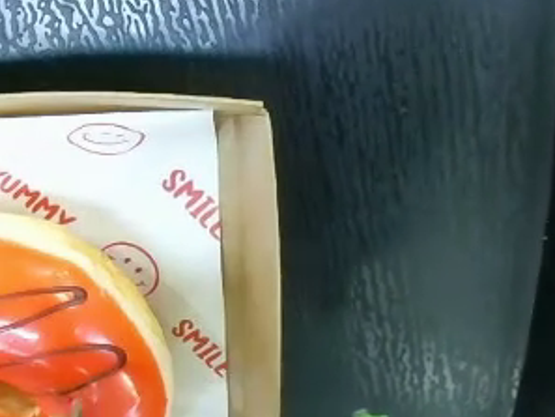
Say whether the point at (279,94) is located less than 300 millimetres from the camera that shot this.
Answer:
yes
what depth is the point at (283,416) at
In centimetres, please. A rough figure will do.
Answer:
20
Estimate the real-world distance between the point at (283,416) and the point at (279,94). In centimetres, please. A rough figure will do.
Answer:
10
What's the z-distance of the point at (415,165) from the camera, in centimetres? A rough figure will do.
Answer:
17
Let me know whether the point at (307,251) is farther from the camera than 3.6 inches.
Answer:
yes
